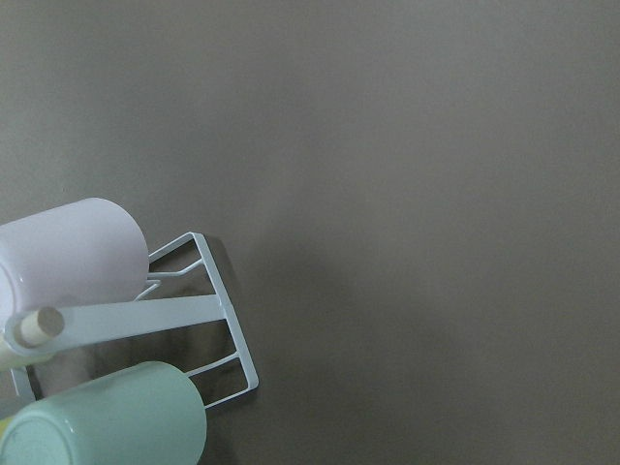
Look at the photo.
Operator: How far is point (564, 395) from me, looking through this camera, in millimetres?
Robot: around 273 millimetres
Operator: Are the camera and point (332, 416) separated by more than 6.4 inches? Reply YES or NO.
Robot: YES
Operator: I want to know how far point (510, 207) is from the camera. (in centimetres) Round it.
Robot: around 29 centimetres
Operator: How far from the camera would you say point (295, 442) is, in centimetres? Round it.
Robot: around 33 centimetres
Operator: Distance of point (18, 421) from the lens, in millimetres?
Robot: around 209 millimetres
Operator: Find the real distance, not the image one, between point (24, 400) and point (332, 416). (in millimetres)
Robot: around 288 millimetres
